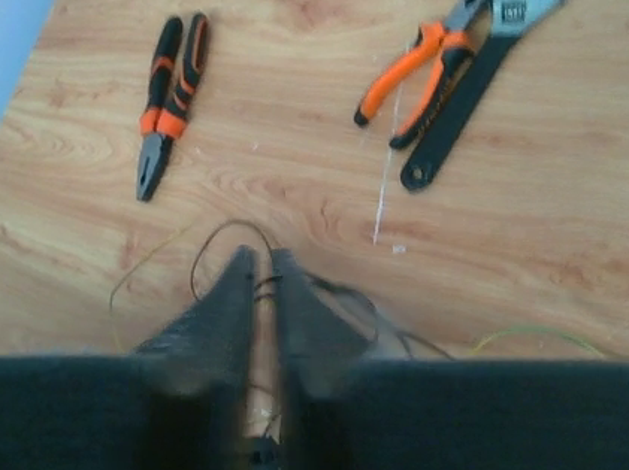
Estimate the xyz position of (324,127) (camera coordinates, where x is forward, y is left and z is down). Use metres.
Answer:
(0.475, -0.008, -0.089)

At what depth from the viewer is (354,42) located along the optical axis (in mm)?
484

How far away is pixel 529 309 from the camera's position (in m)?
0.369

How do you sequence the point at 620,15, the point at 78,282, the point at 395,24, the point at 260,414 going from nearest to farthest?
the point at 260,414 < the point at 620,15 < the point at 395,24 < the point at 78,282

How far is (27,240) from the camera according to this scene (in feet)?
2.034

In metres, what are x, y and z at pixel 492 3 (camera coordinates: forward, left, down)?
(0.423, -0.130, -0.170)

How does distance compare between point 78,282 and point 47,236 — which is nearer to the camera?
point 78,282

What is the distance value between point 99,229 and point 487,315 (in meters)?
0.380

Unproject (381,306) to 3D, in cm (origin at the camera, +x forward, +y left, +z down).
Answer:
(41.3, -4.6, 4.9)

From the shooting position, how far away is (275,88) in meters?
0.511

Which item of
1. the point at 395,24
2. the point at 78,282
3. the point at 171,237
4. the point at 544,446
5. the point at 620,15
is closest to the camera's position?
the point at 544,446

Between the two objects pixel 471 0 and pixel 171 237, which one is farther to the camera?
pixel 171 237

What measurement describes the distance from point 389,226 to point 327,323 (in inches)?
13.15

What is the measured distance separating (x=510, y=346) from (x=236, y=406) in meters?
0.351

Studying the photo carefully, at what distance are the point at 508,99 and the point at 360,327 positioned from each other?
19.0cm

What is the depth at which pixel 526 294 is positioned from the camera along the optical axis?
0.372m

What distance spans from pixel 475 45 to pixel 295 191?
0.577 ft

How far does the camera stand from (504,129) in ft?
1.329

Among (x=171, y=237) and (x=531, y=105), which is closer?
(x=531, y=105)

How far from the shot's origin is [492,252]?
38.8 centimetres

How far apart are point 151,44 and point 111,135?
0.111 metres

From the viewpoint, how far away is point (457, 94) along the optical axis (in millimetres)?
418

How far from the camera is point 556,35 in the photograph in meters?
0.405
